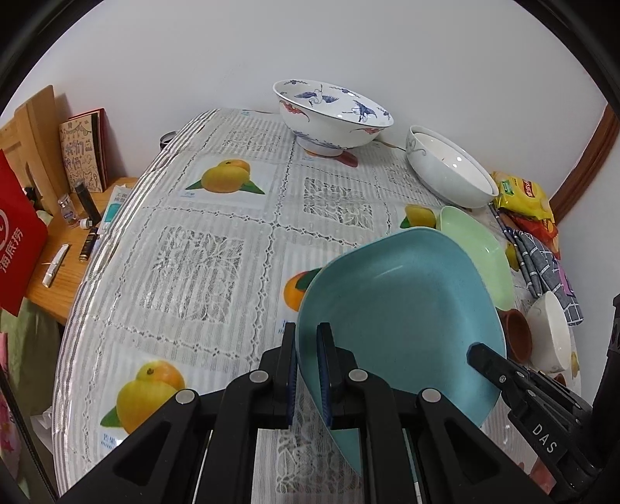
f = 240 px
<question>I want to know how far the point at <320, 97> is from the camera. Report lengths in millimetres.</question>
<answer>Somewhere near 329 millimetres.</answer>
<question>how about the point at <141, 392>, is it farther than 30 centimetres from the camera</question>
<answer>no</answer>
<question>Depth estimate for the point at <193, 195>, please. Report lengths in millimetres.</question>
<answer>That's 222 millimetres.</answer>
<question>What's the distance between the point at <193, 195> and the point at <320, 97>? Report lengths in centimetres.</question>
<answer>I get 28.0 centimetres.</answer>
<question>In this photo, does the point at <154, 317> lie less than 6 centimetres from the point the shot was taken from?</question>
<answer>no</answer>
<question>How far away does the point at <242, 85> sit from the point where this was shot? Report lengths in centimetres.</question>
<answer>The camera is 32.4 centimetres from the point at <242, 85>.</answer>
